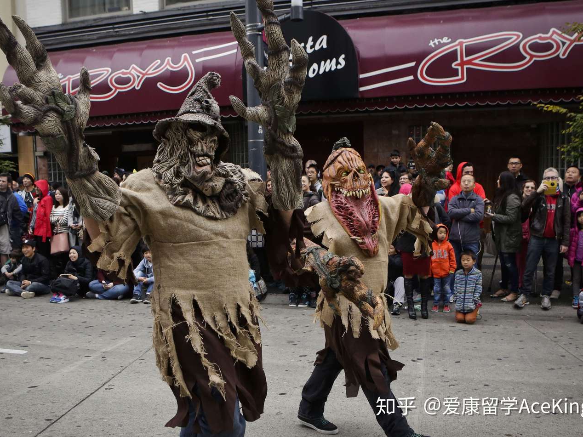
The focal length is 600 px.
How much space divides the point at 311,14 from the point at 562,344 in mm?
6872

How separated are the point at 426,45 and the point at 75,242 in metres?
6.85

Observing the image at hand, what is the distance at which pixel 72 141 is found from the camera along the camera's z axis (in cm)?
234

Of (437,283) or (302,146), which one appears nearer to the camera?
(437,283)

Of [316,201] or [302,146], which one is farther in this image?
[302,146]

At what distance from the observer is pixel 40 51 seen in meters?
2.27

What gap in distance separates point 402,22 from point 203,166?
9030 millimetres

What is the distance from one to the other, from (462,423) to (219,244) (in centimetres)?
249

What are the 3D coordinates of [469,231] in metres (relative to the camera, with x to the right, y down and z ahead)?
(2.39, 0.18, 8.16)

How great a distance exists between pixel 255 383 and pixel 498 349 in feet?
12.8

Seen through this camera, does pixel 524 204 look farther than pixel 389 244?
Yes

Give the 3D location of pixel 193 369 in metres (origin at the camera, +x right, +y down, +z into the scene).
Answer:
(-0.47, 0.72, 2.87)

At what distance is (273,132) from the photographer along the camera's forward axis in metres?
2.73

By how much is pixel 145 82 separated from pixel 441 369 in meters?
8.53

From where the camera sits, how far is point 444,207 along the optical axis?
854cm

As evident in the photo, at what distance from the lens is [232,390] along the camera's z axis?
2.86 m

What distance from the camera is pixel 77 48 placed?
43.3 ft

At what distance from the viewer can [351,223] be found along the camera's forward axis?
4.00 metres

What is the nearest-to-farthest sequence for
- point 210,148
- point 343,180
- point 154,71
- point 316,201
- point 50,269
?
1. point 210,148
2. point 343,180
3. point 316,201
4. point 50,269
5. point 154,71

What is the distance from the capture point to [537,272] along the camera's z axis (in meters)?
9.66

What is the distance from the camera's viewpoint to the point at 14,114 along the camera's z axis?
2.19 meters

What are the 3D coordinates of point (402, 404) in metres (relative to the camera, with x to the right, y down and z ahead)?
(0.85, 1.42, 4.63)

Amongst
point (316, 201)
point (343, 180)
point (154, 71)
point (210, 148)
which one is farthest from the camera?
point (154, 71)
